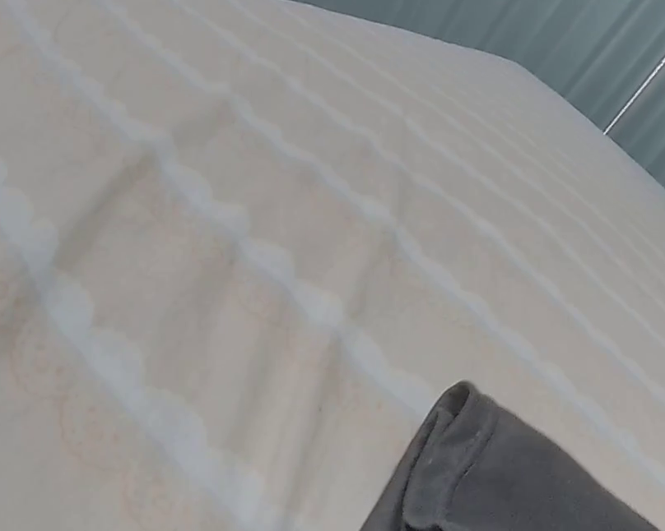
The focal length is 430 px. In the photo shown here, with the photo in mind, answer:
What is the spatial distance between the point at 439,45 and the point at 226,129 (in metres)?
0.697

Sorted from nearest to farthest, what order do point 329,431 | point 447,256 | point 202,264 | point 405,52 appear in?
1. point 329,431
2. point 202,264
3. point 447,256
4. point 405,52

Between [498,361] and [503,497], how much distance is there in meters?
0.077

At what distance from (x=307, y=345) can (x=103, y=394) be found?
73 mm

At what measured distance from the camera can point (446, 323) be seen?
201mm

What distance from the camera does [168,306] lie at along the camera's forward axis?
0.154 metres

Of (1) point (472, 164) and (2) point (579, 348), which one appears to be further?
(1) point (472, 164)

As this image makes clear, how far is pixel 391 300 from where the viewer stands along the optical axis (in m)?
0.199

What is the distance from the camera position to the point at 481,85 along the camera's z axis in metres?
0.661

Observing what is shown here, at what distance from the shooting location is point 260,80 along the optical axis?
1.067 ft

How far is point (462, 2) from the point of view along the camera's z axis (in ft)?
4.904

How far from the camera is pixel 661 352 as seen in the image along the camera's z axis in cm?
27.0

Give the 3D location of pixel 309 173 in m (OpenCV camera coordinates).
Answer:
(-0.014, -0.053, 0.252)

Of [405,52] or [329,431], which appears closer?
[329,431]

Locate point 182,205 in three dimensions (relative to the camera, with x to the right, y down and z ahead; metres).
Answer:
(-0.067, -0.027, 0.194)

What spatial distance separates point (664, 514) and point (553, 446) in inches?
3.65

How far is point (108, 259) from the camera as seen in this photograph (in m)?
0.158

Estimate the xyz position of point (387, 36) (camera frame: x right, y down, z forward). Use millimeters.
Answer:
(68, -356, 638)

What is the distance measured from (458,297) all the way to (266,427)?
0.419ft

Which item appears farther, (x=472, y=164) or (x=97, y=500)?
(x=472, y=164)

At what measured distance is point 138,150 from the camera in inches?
8.27

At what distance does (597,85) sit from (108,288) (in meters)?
1.592

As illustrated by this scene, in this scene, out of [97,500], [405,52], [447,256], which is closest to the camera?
[97,500]
